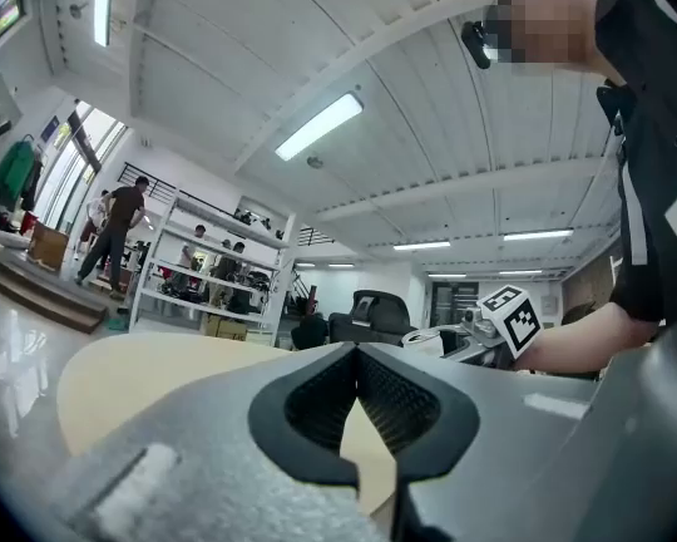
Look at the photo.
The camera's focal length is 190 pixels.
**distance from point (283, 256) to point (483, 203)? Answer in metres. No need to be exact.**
3.4 m.

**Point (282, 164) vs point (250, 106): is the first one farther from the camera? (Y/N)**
Y.

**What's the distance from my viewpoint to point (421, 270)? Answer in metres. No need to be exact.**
5.5 m.

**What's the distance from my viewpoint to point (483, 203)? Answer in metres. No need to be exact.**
2.4 m.

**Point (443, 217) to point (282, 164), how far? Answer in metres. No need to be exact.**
2.9 m.

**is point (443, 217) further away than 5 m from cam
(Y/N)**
N.

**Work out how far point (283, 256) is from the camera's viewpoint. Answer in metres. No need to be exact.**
3.2 m.

